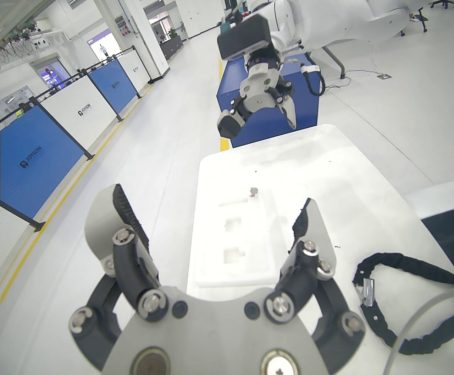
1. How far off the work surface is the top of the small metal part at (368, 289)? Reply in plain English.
It reaches 3.9 centimeters.
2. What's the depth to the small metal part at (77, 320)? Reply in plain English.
About 6.1 centimeters.
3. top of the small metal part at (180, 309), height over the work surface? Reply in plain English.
It reaches 38.3 centimeters.
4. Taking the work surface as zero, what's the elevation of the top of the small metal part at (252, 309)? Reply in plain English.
Its top is 37.5 centimeters up.
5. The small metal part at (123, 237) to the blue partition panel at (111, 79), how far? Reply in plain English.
Around 524.2 centimeters.
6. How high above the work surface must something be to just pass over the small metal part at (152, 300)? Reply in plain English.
It reaches 38.9 centimeters.
